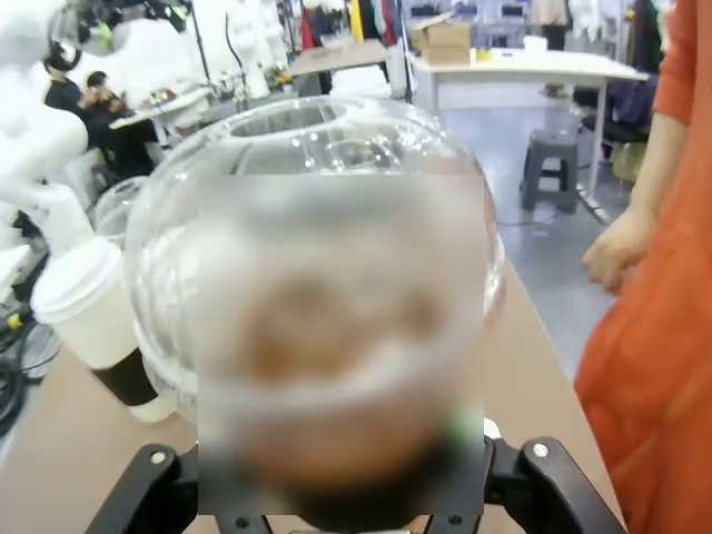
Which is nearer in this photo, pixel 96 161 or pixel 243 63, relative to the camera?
pixel 243 63

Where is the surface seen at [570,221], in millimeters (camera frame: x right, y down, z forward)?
(1212, -316, 2054)

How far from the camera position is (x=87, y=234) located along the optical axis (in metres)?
0.741

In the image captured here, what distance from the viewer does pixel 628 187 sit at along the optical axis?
2.279 m

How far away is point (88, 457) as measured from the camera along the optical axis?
0.305 meters

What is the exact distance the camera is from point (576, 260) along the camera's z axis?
177.8 cm

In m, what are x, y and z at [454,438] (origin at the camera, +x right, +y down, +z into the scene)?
(0.022, 0.037, 0.084)

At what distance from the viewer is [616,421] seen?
0.304 m

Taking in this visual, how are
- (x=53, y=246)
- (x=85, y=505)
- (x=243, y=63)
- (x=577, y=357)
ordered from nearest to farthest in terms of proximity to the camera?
(x=85, y=505) < (x=53, y=246) < (x=577, y=357) < (x=243, y=63)

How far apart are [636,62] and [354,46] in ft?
10.464

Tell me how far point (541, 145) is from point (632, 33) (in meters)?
3.125

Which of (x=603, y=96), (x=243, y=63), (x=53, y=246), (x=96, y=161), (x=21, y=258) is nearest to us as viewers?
(x=53, y=246)

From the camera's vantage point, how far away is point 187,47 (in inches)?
83.01

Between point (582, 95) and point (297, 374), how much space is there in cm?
448.0

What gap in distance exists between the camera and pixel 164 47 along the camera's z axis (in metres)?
2.024

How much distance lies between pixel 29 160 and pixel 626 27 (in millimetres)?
5499

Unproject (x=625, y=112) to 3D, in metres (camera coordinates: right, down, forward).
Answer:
(1.809, -1.109, 2.119)

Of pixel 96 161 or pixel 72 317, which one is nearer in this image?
pixel 72 317

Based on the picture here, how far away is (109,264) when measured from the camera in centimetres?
25.7

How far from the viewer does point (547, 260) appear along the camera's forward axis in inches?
71.42

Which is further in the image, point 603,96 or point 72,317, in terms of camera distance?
point 603,96

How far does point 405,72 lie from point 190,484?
14.680 feet

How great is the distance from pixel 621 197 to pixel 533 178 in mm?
720
